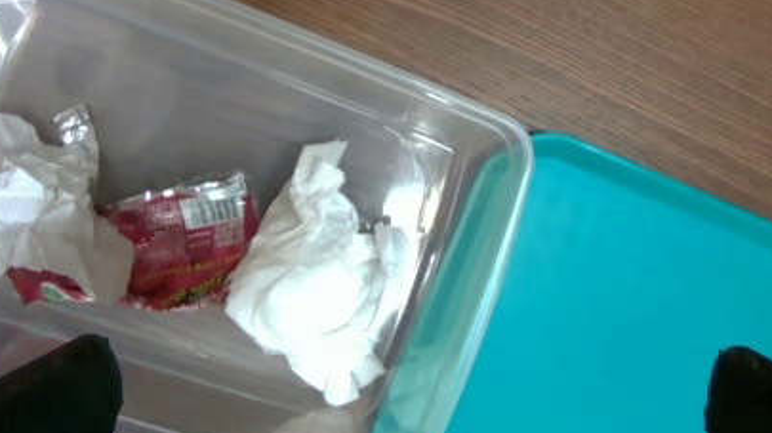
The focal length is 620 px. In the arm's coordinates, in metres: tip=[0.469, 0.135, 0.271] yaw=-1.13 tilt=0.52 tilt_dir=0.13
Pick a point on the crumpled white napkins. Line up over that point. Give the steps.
Crumpled white napkins: at (317, 273)
Spot straight below the gripper: (336, 229)
Gap right in the image ≈ -0.010 m
Gap up in the image ≈ -0.021 m
Image right, in the arm's axes = (cos(yaw), sin(yaw)) = (cos(-1.13), sin(-1.13)) = (0.427, -0.904)
Image up, in the arm's axes = (-sin(yaw), cos(yaw)) = (0.904, 0.427)
Move = gap right · image right + gap up · image up = -0.010 · (0.427, -0.904) + (-0.021) · (0.904, 0.427) = (-0.023, 0.000) m
Goal = tip + move = (0.469, 0.135) + (-0.023, 0.000) = (0.446, 0.135) m
Distance to move = √((-0.023)² + 0.000²) = 0.023 m
Lined up before moving (within 0.02 m)? 0.023 ≥ 0.02, so no
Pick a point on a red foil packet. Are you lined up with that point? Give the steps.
Red foil packet: at (176, 243)
Spot straight below the gripper: (336, 229)
Gap right in the image ≈ -0.086 m
Gap up in the image ≈ -0.009 m
Image right, in the arm's axes = (cos(yaw), sin(yaw)) = (cos(-1.13), sin(-1.13)) = (0.427, -0.904)
Image up, in the arm's axes = (-sin(yaw), cos(yaw)) = (0.904, 0.427)
Move = gap right · image right + gap up · image up = -0.086 · (0.427, -0.904) + (-0.009) · (0.904, 0.427) = (-0.045, 0.074) m
Goal = tip + move = (0.469, 0.135) + (-0.045, 0.074) = (0.424, 0.209) m
Distance to move = √((-0.045)² + 0.074²) = 0.087 m
Lined up (within 0.02 m)? 0.087 ≥ 0.02, so no
